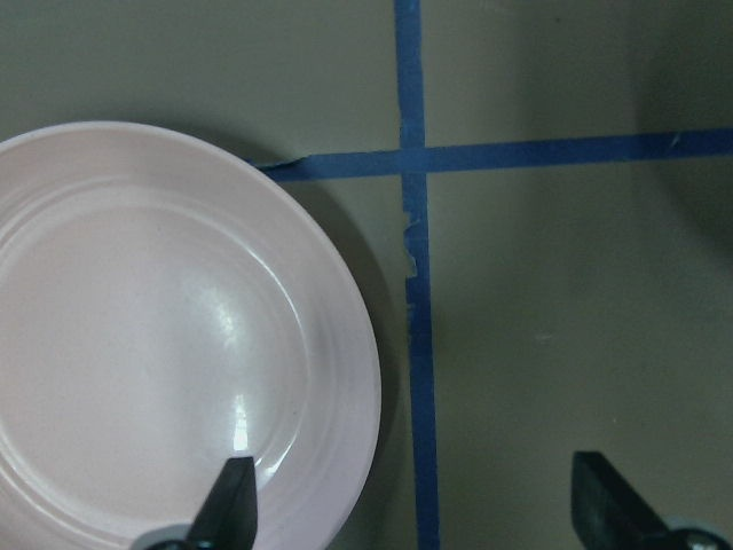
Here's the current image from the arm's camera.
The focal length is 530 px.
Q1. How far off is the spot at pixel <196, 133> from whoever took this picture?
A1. 21.2 cm

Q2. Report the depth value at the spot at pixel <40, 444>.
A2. 23.1 cm

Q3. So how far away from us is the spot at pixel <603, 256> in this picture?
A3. 21.0 cm

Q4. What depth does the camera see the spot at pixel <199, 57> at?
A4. 20.7 cm

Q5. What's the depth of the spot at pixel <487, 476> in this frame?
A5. 22.6 cm

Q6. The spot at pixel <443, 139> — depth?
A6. 20.7 cm

